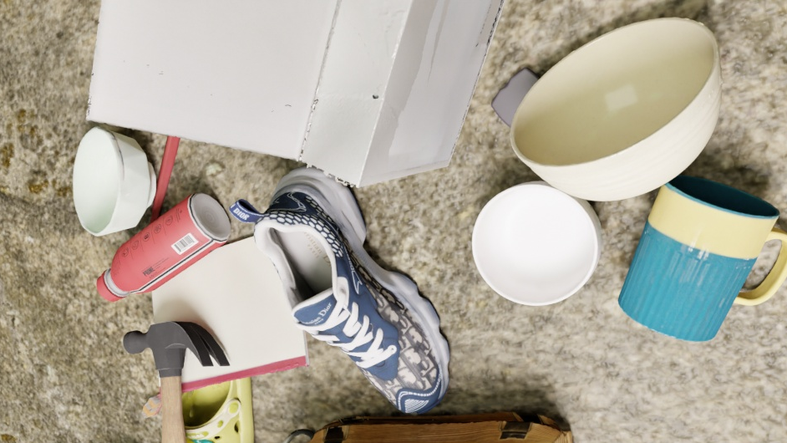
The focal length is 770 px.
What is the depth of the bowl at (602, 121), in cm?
56.8
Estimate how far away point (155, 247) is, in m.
0.821
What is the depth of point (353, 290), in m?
0.668
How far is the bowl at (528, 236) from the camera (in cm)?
65.4
